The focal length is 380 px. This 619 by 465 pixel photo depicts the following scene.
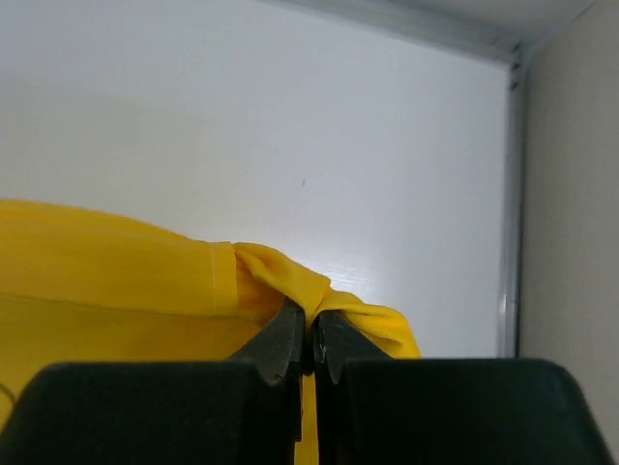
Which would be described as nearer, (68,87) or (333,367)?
(333,367)

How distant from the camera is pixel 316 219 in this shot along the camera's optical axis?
45.0 cm

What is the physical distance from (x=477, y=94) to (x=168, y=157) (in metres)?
0.428

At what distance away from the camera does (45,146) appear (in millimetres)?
384

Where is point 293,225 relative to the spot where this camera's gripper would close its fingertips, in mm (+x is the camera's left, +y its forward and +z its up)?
(22, 293, 35)

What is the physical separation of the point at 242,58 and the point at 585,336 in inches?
20.18

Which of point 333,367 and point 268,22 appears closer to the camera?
point 333,367

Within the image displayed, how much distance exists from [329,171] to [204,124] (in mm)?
154

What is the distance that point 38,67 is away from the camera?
0.392 m

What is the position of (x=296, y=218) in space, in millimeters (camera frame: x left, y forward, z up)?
(20, 444, 20)

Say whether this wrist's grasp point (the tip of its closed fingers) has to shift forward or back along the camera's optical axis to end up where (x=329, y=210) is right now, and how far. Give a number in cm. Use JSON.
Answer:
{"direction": "forward", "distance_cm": 30.7}

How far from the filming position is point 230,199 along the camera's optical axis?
427 mm

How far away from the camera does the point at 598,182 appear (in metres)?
0.437

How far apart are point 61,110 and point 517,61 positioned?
0.608 meters

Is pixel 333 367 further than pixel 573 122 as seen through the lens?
No

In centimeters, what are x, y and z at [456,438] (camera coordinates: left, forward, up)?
(-1.1, 3.0, -1.6)

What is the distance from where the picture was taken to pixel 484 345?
19.45 inches

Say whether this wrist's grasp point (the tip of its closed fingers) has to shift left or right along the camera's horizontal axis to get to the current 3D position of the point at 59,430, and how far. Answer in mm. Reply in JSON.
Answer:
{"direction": "left", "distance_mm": 19}

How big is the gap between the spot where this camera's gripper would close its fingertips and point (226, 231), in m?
0.289

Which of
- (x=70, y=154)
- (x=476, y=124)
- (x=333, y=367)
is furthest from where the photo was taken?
(x=476, y=124)

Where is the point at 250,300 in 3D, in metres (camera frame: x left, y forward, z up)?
(0.023, 0.137, -0.023)

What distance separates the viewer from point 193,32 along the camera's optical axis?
0.442m

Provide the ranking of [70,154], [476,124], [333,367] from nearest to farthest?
[333,367]
[70,154]
[476,124]

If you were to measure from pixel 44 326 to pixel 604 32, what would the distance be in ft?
2.008

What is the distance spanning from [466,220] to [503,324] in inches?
5.77

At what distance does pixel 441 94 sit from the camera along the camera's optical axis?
52.4cm

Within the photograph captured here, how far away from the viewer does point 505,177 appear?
536mm
